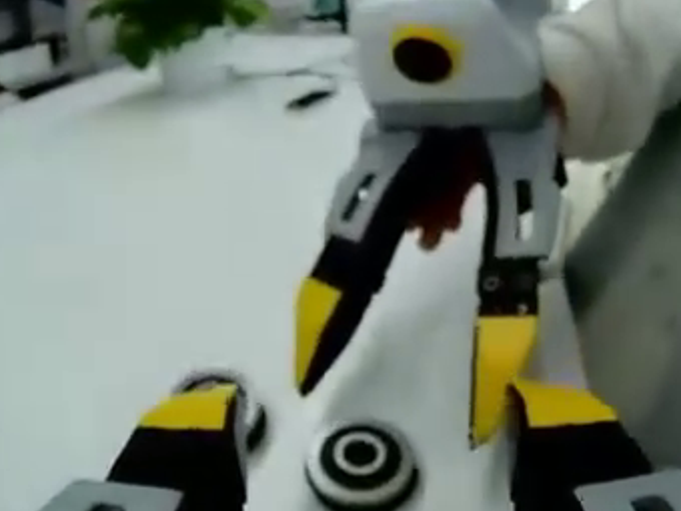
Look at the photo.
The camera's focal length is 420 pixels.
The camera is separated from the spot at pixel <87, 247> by 0.30m.
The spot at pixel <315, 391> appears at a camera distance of 0.20m.
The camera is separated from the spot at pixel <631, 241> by 0.24m.
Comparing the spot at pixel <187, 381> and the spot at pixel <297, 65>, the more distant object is the spot at pixel <297, 65>.
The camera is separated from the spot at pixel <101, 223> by 0.34m.
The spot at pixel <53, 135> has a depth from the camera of 0.58m.
